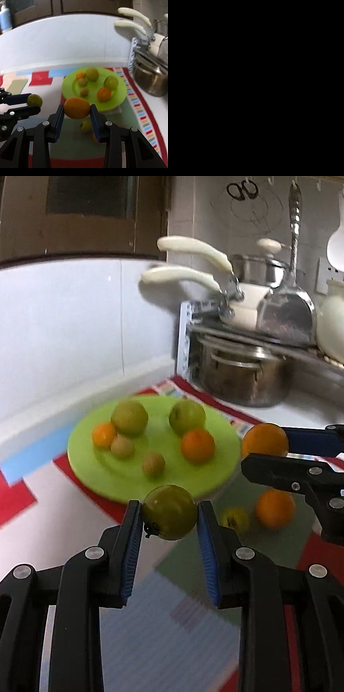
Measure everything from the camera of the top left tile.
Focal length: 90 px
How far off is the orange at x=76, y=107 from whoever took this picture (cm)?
10.6 centimeters.
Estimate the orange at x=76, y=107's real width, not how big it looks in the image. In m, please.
Looks like 0.033 meters.
